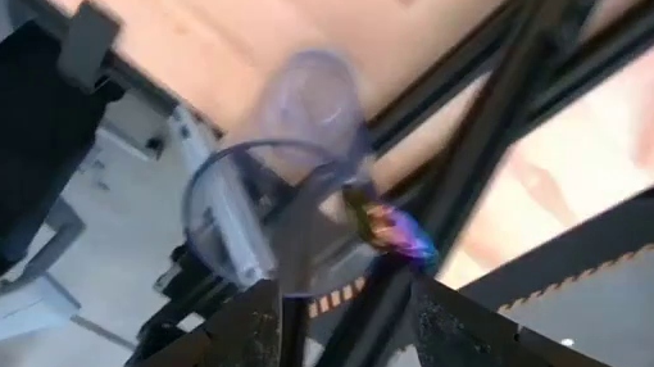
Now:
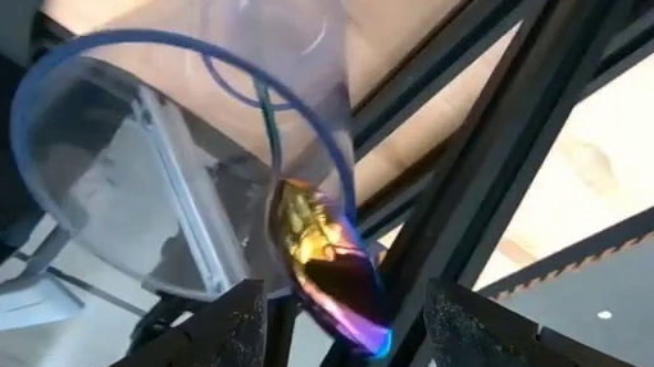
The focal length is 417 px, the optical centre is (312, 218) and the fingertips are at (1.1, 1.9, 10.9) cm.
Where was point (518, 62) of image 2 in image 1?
[479, 107]
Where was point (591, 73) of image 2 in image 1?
[526, 119]
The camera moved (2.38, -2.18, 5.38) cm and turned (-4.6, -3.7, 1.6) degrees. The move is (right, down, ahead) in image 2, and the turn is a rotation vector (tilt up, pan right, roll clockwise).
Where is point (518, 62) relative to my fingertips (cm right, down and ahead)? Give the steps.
Same point in image 1: (479, 107)
Lens distortion: small
Without the rotation = (479, 107) rotated by (4.6, 3.7, -1.6) degrees = (512, 61)
Shift in x = 512 - 518 = -6 px, too small to triangulate
Depth by eye ~ 12.8 cm
Right of the camera = (x - centre x) * depth / focal length = (518 - 312) * 12.8 / 417 = 6.3 cm
Down from the camera = (y - centre y) * depth / focal length = (62 - 218) * 12.8 / 417 = -4.8 cm
From the fingertips = (right, down, depth) - fingertips = (6.3, -4.8, 12.8) - (1.1, 1.9, 10.9) = (5.2, -6.7, 1.9) cm
Between the fingers? no
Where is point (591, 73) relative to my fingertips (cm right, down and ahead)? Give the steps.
Same point in image 1: (526, 119)
Lens distortion: small
Without the rotation = (526, 119) rotated by (4.6, 3.7, -1.6) degrees = (563, 72)
Shift in x = 563 - 591 = -28 px
Pixels from centre = 563 - 312 = 251 px
Depth = (focal length * move right - pixels from centre * move ahead) / shift = (417 * 2.38 - 251 * 5.38) / (-28) = (992.46 - 1350.38) / (-28) = -357.92 / (-28) = 12.8 cm
Right of the camera = (x - centre x) * depth / focal length = (591 - 312) * 12.8 / 417 = 8.6 cm
Down from the camera = (y - centre y) * depth / focal length = (73 - 218) * 12.8 / 417 = -4.5 cm
From the fingertips = (right, down, depth) - fingertips = (8.6, -4.5, 12.8) - (1.1, 1.9, 10.9) = (7.5, -6.4, 1.9) cm
Between the fingers? no
